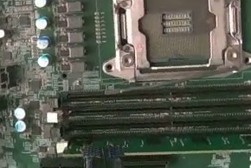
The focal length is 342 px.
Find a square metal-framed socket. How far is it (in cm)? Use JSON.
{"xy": [180, 23], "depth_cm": 23.1}
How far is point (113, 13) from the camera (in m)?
0.233
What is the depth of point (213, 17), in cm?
22.8
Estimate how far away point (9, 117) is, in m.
0.249
